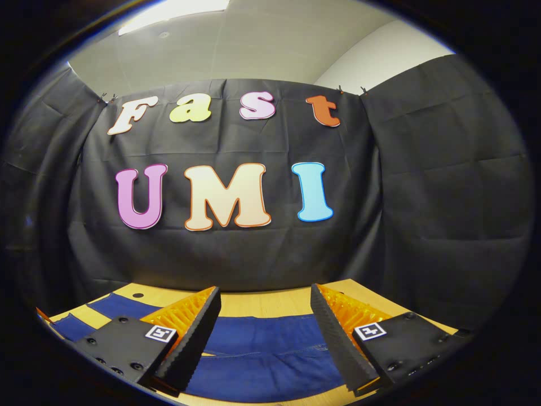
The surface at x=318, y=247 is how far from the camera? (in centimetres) 77.6cm
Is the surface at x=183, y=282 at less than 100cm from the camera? yep
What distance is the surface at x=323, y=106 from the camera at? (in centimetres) 89.6cm
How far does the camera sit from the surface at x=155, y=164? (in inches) 25.6in
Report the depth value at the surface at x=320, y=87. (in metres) 0.936m
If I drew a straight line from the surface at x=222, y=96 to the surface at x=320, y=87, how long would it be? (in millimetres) 652mm
